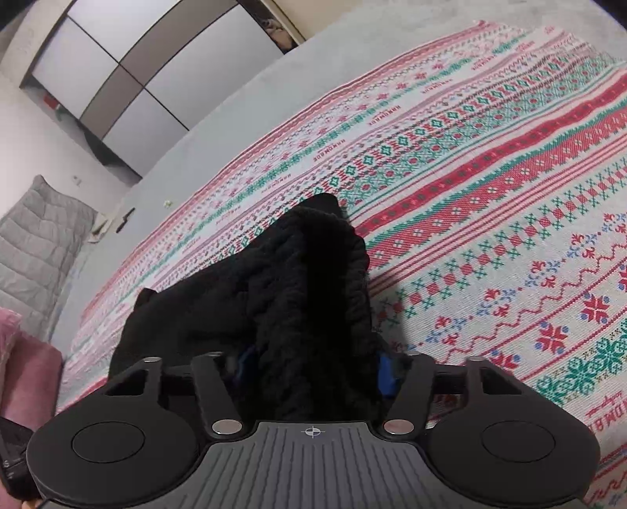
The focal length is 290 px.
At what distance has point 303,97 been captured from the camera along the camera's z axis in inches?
17.17

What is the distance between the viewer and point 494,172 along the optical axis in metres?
0.16

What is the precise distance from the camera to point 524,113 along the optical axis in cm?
16.6

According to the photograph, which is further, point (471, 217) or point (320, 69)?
point (320, 69)

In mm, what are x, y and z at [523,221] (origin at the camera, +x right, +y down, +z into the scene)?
(115, -28, 134)

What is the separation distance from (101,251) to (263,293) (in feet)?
3.66

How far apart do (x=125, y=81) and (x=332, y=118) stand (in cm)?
189.9

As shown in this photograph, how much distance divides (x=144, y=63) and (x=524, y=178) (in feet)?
6.71

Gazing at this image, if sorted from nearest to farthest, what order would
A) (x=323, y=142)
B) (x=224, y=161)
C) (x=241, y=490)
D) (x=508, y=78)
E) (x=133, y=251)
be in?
(x=241, y=490), (x=508, y=78), (x=323, y=142), (x=224, y=161), (x=133, y=251)

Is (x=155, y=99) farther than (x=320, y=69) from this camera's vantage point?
Yes

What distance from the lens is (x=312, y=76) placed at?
19.14 inches

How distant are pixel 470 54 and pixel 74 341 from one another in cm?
101.3

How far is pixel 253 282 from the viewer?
140 mm

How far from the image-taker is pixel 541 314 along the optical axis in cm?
10.9

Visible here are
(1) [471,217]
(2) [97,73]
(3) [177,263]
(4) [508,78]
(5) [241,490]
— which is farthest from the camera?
(2) [97,73]

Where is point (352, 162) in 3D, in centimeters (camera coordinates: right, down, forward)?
(3.3, -9.7, 25.2)

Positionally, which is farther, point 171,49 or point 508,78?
point 171,49

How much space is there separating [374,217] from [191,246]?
255 millimetres

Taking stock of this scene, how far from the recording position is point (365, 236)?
0.20 m

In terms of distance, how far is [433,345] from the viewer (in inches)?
5.34

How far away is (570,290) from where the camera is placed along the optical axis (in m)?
0.10

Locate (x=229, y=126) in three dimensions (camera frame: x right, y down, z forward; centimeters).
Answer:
(-20.3, -34.1, 62.2)

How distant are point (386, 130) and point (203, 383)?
0.844 feet
